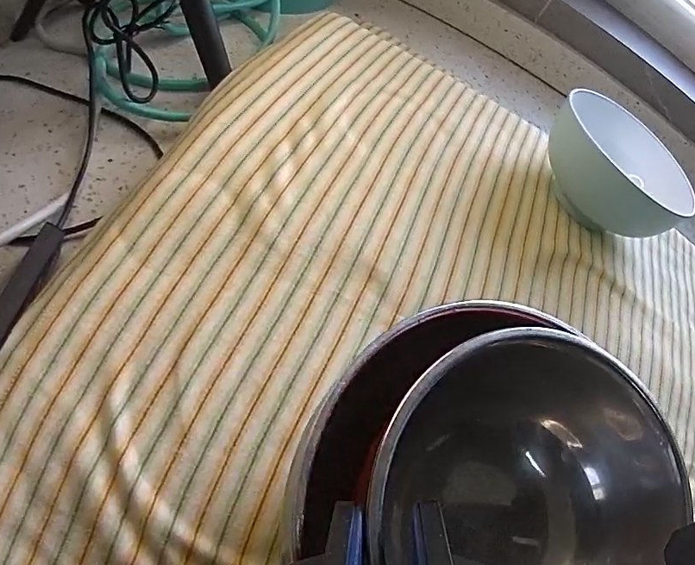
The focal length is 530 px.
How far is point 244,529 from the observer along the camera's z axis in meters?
0.169

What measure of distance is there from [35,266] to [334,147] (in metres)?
0.160

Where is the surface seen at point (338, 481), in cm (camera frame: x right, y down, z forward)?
(-0.3, 4.7, 12.0)

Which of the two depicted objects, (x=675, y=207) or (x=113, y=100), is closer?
(x=113, y=100)

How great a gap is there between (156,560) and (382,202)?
0.194 metres

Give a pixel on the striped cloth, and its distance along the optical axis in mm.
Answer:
[224, 288], 218 mm

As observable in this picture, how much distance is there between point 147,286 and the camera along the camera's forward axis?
0.208 meters

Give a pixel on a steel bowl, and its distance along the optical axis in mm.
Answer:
[528, 480], 154 mm

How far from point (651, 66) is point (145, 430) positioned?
53.1 cm

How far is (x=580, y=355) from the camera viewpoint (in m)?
0.149

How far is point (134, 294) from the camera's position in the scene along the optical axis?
8.03 inches

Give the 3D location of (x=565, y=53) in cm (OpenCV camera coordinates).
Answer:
(20.4, -23.4, 45.7)

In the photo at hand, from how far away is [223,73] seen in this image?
0.969 ft

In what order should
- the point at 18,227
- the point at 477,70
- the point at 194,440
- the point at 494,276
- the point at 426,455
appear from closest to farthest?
the point at 426,455
the point at 194,440
the point at 18,227
the point at 494,276
the point at 477,70

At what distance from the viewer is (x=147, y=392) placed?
0.184m

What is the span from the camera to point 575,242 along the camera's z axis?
304mm

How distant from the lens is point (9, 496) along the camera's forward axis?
0.148 meters

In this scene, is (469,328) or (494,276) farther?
(494,276)

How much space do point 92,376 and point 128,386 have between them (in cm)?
1.5
